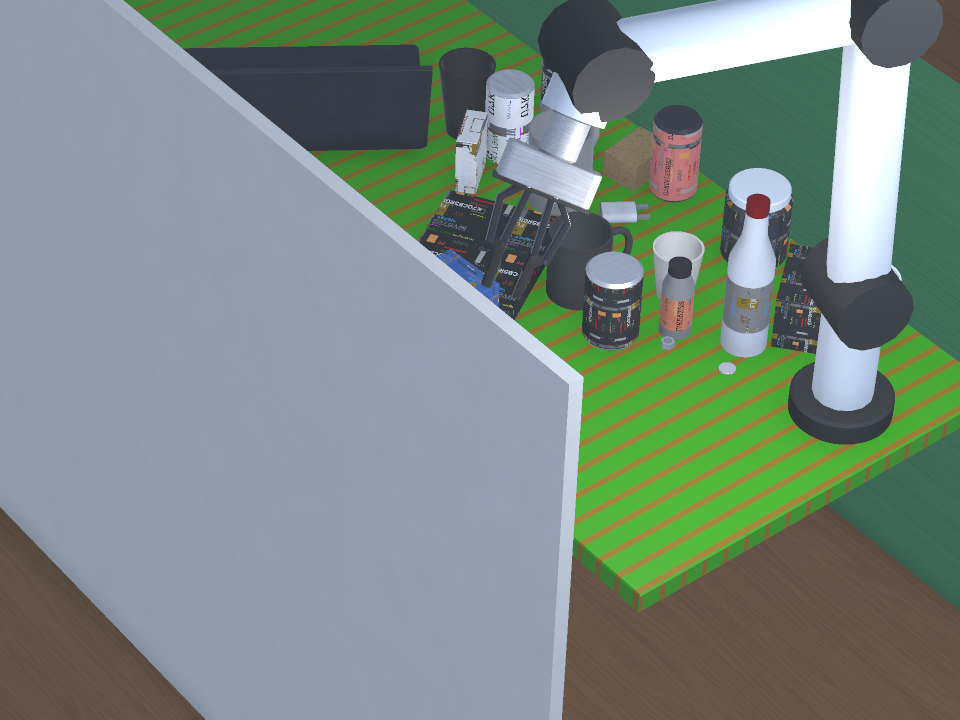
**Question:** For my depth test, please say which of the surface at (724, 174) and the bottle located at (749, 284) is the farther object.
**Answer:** surface at (724, 174)

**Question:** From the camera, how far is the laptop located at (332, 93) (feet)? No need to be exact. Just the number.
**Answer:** 13

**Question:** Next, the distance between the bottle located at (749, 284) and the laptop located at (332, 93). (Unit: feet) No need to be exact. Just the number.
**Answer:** 2

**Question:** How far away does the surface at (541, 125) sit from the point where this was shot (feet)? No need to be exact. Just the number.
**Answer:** 14

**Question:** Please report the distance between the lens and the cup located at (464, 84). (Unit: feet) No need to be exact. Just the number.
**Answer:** 14

